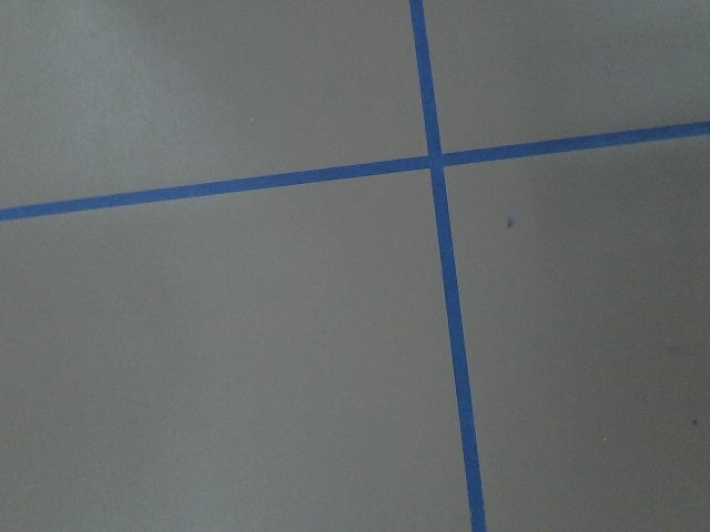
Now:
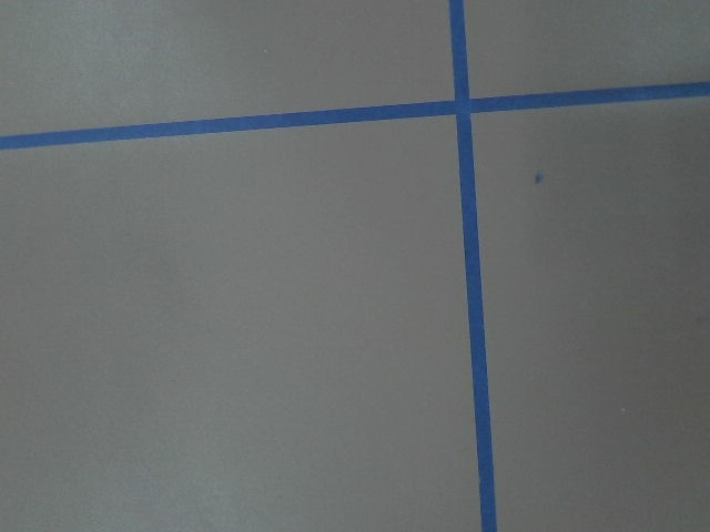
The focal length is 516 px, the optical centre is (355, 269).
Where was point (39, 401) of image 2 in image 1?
[46, 458]
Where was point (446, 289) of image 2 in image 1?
[430, 332]
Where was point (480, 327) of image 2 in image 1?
[465, 366]
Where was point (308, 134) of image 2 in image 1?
[294, 193]
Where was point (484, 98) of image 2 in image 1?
[455, 152]
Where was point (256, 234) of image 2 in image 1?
[249, 288]
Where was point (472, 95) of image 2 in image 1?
[443, 151]
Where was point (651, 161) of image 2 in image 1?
[614, 202]
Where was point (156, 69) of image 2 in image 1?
[153, 140]
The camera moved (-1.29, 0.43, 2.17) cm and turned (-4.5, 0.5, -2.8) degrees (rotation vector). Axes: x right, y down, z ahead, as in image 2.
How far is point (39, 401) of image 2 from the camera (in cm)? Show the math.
Match in image 1: (46, 458)
Lens distortion: small
With the camera's turn undone = (46, 458) rotated by (4.5, -0.5, 2.8) degrees = (40, 399)
Disparity in y = 399 - 401 = -2 px, too small to triangulate
Estimated depth ≈ 37.4 cm
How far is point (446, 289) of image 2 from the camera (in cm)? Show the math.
Match in image 1: (430, 332)
Lens distortion: small
With the camera's turn undone = (430, 332) rotated by (4.5, -0.5, 2.8) degrees = (423, 295)
Disparity in x = 423 - 446 = -23 px
Pixels from centre = 423 - 355 = 68 px
Depth = (focal length · move right - pixels from centre · move ahead) / disparity = (516 · (-1.29) - 68 · 2.17) / (-23) = (-665.64 - 147.56) / (-23) = -813.2 / (-23) = 35.4 cm
